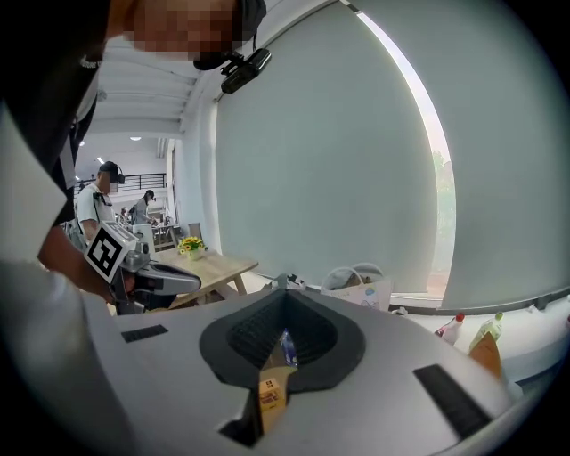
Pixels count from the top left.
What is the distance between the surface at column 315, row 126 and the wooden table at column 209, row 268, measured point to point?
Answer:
~0.989 meters
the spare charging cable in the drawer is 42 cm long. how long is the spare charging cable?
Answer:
42 cm
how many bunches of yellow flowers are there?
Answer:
there's one bunch of yellow flowers.
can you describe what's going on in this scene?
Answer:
it's a fisheye view inside a bright room with big pale blinds over the windows. someone leans in close on the left holding a gripper device with a black and white marker on it, and other people are working further back. there's furniture and a few items near the windows too.
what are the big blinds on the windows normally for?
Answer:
they're for blocking or softening the light that comes in through the windows.
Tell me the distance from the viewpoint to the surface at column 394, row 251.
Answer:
0.525 meters.
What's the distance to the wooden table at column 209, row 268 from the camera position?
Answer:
Estimated at 0.687 meters.
